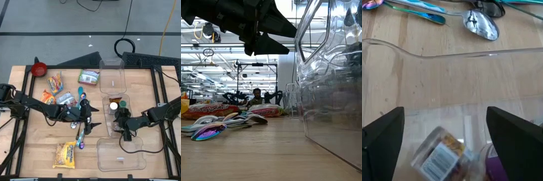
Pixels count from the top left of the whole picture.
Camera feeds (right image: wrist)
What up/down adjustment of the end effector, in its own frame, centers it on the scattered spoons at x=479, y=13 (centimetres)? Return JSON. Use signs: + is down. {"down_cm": -5.9}
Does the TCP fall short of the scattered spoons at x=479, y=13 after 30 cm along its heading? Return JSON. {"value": false}
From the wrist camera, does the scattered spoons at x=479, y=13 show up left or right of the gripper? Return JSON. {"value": "right"}
